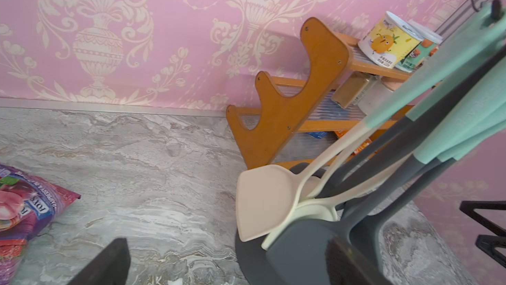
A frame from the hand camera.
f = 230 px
Query: What's the spacing between the jaw tips and the utensil at pixel (268, 192)? A rough figure will do.
Result: The fingertips are 228 millimeters from the utensil at pixel (268, 192).
Query: Specify the displacement of the fingertips to the can at pixel (392, 38), resolved along the gripper's left-right, up-down and forward-back axes. A rough figure will do.
Result: 270 millimeters right, 23 millimeters up and 331 millimeters forward in the hand's frame.
